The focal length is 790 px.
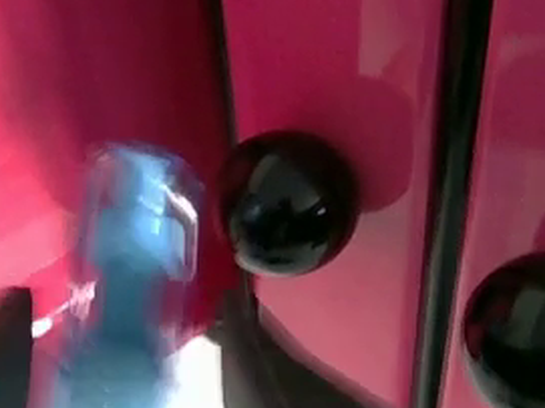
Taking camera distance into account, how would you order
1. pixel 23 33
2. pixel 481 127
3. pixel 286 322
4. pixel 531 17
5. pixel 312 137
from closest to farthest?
pixel 531 17, pixel 481 127, pixel 312 137, pixel 23 33, pixel 286 322

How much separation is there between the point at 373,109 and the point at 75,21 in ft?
0.30

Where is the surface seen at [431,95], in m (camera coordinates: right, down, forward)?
(0.026, -0.018, 0.139)

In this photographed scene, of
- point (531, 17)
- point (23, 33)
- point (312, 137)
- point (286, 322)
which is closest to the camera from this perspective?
point (531, 17)

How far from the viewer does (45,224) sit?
231 mm

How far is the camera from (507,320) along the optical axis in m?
0.13

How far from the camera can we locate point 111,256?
0.13 m

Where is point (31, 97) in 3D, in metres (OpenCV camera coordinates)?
(-0.065, -0.029, 0.205)

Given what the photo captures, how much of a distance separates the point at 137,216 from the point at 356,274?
0.07m

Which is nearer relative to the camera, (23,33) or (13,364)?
(13,364)

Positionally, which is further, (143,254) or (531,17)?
(143,254)

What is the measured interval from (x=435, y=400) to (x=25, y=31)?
13.5 cm

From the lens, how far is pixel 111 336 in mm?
134

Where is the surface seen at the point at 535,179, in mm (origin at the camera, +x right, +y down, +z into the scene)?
(40, -4, 130)

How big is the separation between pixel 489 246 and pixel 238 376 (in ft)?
0.21

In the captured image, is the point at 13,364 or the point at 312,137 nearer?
the point at 13,364

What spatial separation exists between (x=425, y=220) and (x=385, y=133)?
0.063 ft

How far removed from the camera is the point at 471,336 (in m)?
0.14

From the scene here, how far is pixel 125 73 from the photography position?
0.22m

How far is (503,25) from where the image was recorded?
0.388ft

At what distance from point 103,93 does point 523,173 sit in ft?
0.41

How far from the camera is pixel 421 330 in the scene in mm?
181

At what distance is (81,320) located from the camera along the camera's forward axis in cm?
13.5
